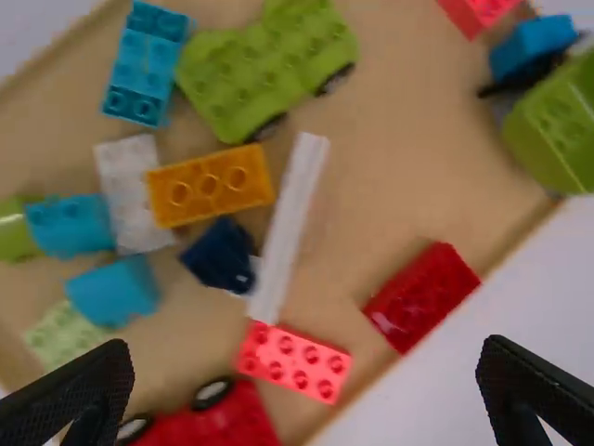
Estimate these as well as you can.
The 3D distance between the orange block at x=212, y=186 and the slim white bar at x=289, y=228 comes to 2.0 inches.
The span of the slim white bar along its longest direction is 3.8 inches.
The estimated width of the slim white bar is 0.6 inches.
